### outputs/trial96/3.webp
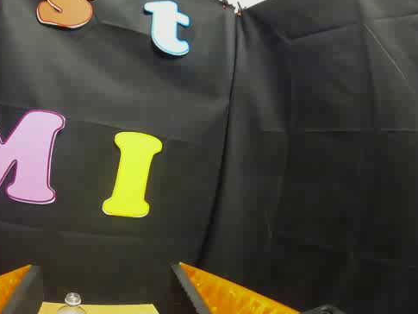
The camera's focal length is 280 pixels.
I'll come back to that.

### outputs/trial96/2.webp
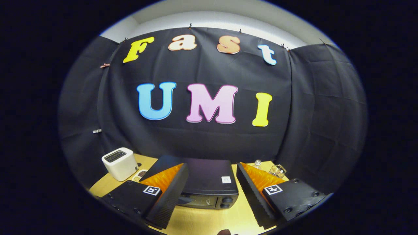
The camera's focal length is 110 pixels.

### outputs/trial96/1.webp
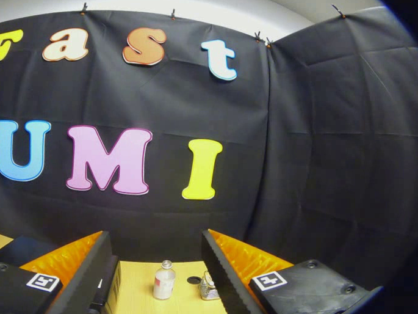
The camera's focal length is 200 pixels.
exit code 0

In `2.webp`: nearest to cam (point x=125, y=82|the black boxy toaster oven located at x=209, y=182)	black boxy toaster oven located at x=209, y=182
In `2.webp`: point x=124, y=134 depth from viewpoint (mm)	750
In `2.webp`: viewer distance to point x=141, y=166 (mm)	569
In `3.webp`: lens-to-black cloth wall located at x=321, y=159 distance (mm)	855
